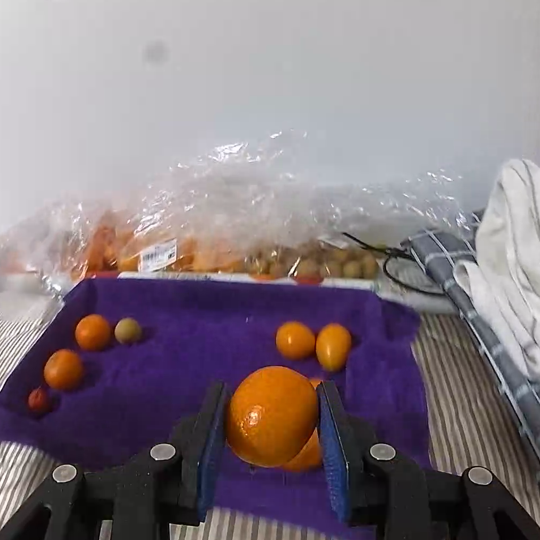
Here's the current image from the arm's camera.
Q1. A pointer held at the tiny fruit @ (37, 400) should indicate the small round fruit @ (128, 330). Which way in the image does it aim horizontally, left or right?
A1. right

Q2. Suppose the orange @ (270, 414) and the mandarin @ (93, 331) traded spots. Would the orange @ (270, 414) then be farther from the camera than the mandarin @ (93, 331)?
A2. yes

Q3. For someone facing the camera, would it be right to tell them the orange @ (270, 414) is on their left compared to the mandarin @ (93, 331)?
A3. yes

Q4. Turn this photo 90° to the right: does the mandarin @ (93, 331) end up below or above the orange @ (270, 414)?
A4. above

Q5. Is the list [the small round fruit @ (128, 330), the tiny fruit @ (37, 400)] already sorted by image x from largest to smallest, with x growing rightward?
A5. yes

Q6. With a depth crop keeping only points farther than some threshold, which of the orange @ (270, 414) or the mandarin @ (93, 331) could be kept while the other is removed?
A6. the mandarin

